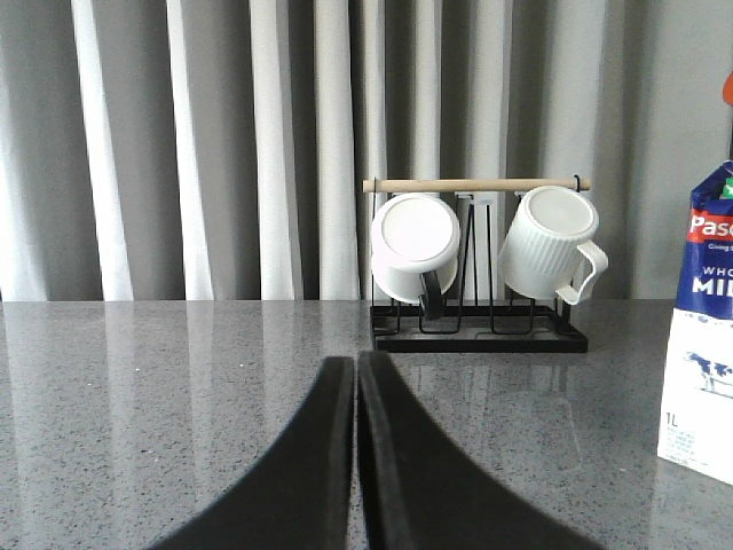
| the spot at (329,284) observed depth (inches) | 31.2 |
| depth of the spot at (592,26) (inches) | 28.5 |
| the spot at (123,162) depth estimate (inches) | 29.7 |
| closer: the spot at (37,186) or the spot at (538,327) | spot at (538,327) |
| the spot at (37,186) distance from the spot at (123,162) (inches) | 5.0 |
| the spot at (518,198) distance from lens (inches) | 26.9 |
